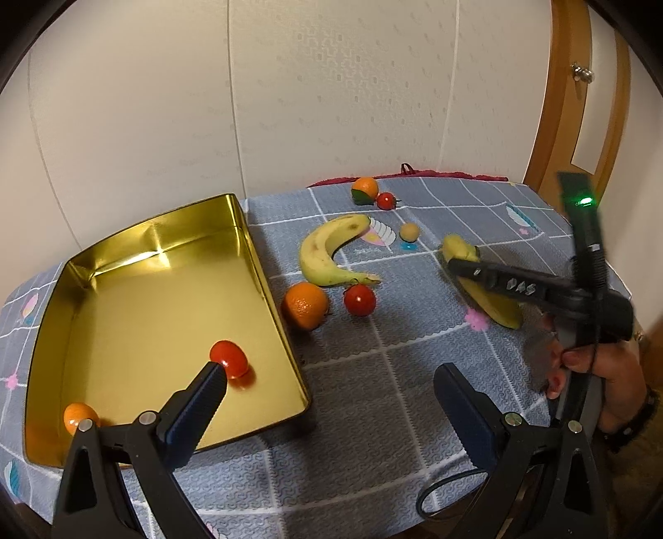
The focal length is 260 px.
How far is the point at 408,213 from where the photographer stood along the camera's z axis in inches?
14.02

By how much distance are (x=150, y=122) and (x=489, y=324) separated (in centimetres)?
53.7

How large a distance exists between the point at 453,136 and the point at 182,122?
1.700 ft

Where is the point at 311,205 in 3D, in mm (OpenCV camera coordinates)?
(-26, -125, 366)

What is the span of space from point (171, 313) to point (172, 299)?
0.064 feet

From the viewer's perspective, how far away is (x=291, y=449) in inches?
5.89

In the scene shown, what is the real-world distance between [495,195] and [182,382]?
1.990 ft

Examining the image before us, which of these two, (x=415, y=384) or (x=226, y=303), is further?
(x=226, y=303)

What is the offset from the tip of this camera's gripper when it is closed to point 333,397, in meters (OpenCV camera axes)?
(0.003, 0.046, 0.047)

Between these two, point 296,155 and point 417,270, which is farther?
point 296,155

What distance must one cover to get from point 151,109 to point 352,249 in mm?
385

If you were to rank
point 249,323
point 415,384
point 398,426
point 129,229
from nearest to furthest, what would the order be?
1. point 398,426
2. point 415,384
3. point 249,323
4. point 129,229

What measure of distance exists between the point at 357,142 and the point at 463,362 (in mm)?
392

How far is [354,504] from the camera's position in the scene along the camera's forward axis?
0.399 ft

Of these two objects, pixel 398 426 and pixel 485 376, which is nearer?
pixel 398 426

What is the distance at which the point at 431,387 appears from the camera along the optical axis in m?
0.181

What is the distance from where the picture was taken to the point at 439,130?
1.348 ft

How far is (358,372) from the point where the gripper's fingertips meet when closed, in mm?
73

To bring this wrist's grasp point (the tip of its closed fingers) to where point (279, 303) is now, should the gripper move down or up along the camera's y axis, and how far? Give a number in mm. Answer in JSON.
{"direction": "up", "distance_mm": 21}

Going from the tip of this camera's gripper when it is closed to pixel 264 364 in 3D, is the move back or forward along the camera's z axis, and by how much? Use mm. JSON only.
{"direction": "forward", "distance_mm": 64}

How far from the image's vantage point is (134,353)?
0.190 metres

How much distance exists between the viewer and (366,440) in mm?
154

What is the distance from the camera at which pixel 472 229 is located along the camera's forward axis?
340 mm

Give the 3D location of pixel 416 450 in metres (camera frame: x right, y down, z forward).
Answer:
(0.062, 0.115, 0.147)

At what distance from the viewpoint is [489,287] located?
0.163 m

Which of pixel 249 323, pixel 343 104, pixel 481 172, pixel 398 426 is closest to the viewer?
pixel 398 426

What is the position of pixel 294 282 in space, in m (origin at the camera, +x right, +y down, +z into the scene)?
(-0.035, -0.007, 0.258)
